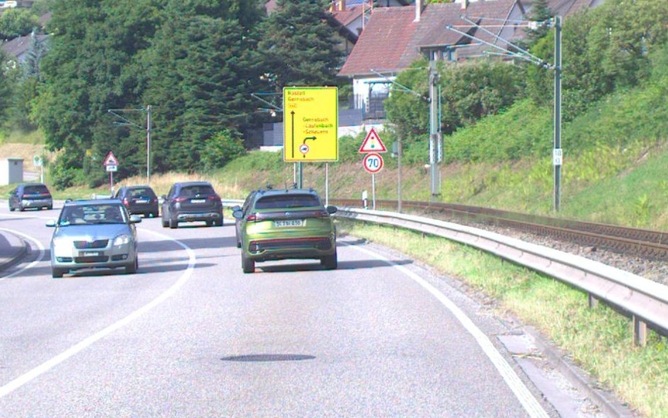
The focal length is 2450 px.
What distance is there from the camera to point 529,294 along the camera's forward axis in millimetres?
28247

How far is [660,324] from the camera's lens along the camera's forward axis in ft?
65.3

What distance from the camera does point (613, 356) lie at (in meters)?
18.9

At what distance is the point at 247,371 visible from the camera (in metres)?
19.7

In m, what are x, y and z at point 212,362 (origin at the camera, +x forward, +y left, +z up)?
(20.67, 1.03, -1.29)

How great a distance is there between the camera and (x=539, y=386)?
1797cm

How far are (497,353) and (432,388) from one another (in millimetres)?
3318

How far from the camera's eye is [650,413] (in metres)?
15.3

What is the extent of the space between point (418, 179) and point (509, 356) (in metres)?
44.8

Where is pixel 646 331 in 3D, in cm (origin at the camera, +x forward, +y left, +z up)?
(2095, -268, -104)

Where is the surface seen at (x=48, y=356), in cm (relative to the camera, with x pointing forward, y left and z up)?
(2173, 254, -131)

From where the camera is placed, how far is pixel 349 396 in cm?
1749

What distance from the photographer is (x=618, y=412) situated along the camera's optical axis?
16246 mm

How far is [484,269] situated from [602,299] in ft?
37.6

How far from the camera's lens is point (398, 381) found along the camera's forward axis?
18.8 metres

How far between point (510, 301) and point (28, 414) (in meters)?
14.4
